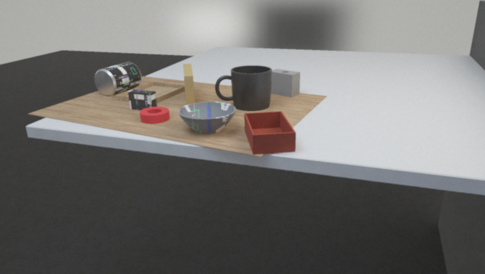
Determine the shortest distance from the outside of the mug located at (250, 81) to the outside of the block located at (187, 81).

~5.1 centimeters

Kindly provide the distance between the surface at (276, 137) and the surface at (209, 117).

~21.0 centimeters

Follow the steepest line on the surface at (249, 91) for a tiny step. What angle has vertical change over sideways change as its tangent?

~88 deg

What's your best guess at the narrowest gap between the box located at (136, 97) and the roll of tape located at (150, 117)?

~2.5 centimeters

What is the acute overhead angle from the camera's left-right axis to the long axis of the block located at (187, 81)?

~82 deg

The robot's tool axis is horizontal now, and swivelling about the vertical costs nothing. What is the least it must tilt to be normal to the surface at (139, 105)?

~0 deg

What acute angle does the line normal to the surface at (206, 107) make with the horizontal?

~30 deg

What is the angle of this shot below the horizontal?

~21 deg

